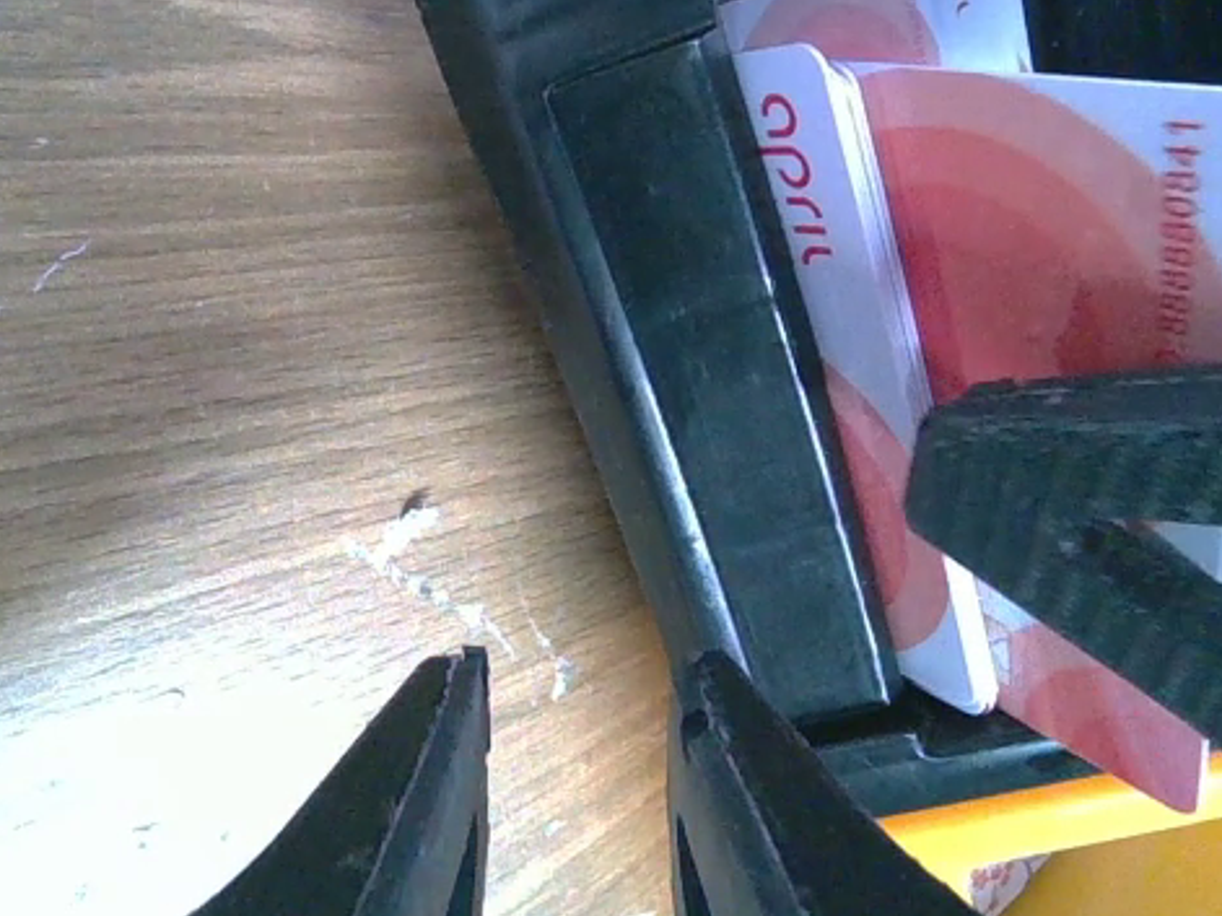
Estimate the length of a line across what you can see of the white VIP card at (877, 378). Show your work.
Real size ~ 1.1 cm
Edges: (828, 392), (921, 367)
Size in pixels = sqrt((921 - 828)**2 + (392 - 367)**2) = 96 px
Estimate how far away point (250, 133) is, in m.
0.115
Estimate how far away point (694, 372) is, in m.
0.113
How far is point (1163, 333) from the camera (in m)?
0.090
